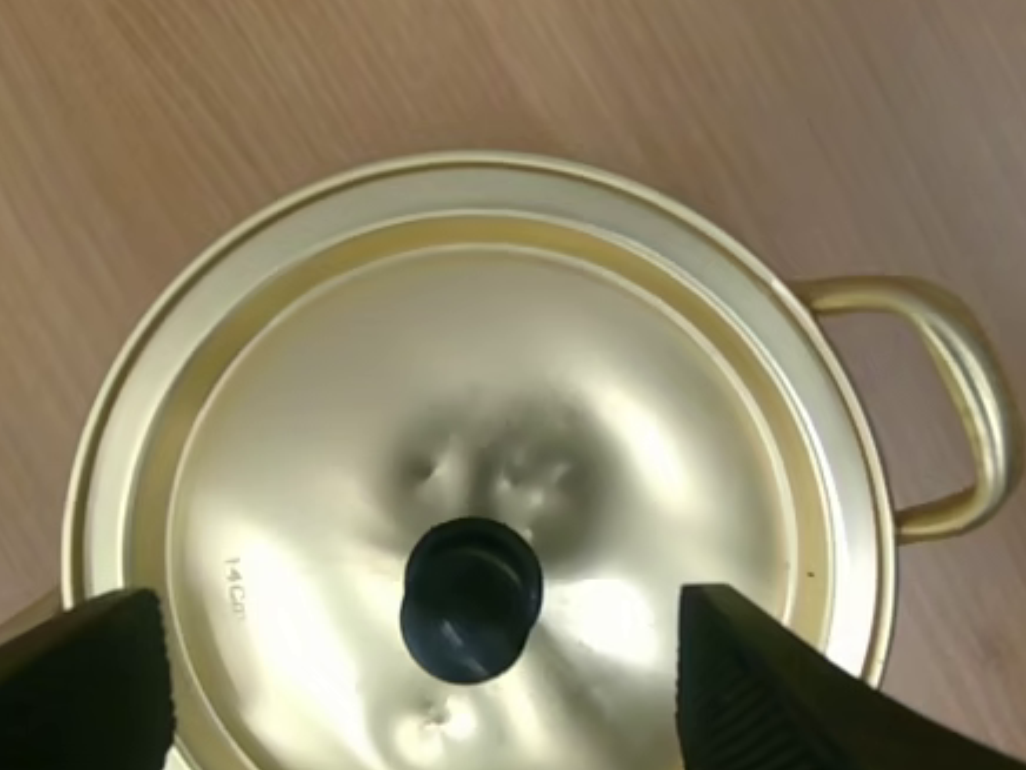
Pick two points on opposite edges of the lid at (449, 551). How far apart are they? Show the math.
Real size ≈ 16.8 cm
Edge pixels: (67, 551), (890, 551)
Size in the image = 890 - 67 = 823 px
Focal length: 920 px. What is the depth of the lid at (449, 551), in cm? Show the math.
Depth = focal length · real size / size in the image = 920 · 16.8 / 823 = 18.8 cm
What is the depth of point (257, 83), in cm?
25.1
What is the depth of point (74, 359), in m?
0.257
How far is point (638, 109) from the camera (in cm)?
24.9
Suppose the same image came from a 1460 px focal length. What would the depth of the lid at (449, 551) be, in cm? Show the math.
Depth = focal length · real size / size in the image = 1460 · 16.8 / 823 = 29.8 cm
